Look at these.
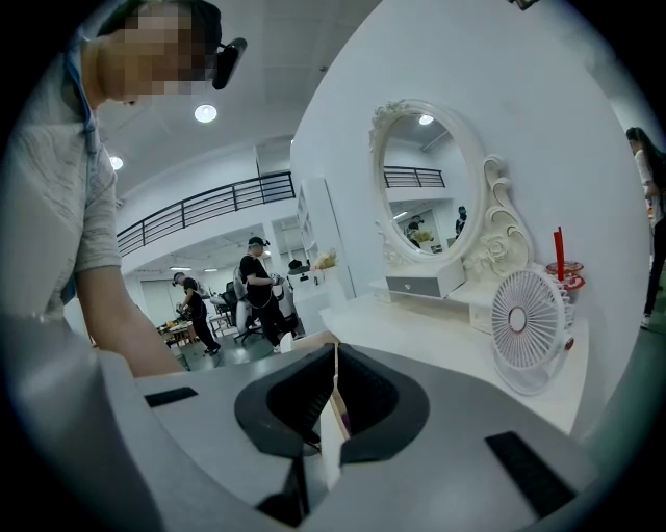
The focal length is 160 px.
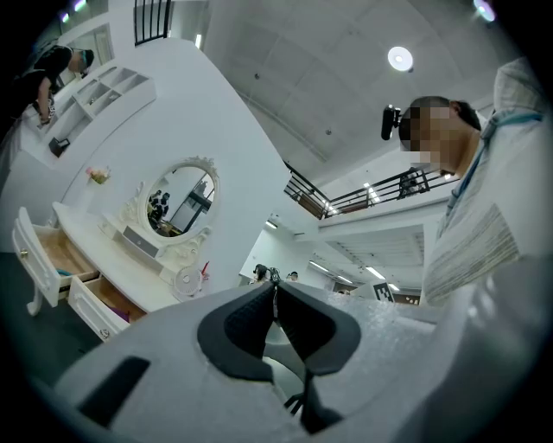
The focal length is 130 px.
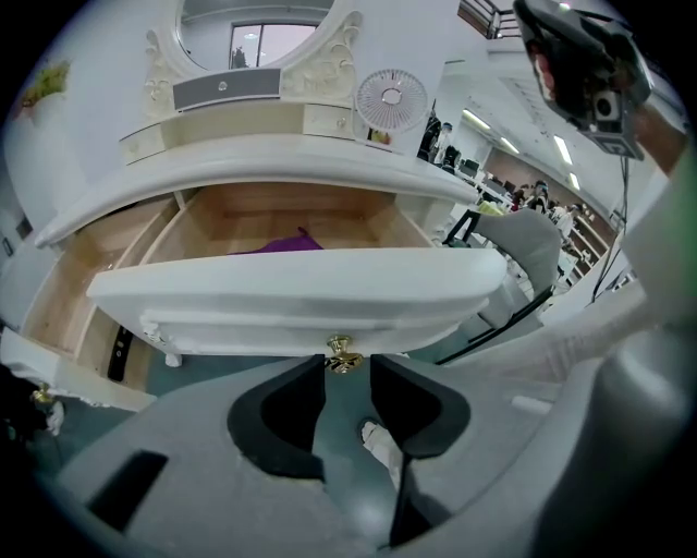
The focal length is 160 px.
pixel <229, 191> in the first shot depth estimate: 3.33 m.
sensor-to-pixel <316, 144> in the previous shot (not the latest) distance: 4.59 m.
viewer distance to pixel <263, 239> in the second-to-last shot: 3.87 m.
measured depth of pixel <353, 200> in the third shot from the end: 1.12 m.
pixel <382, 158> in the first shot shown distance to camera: 0.67 m.
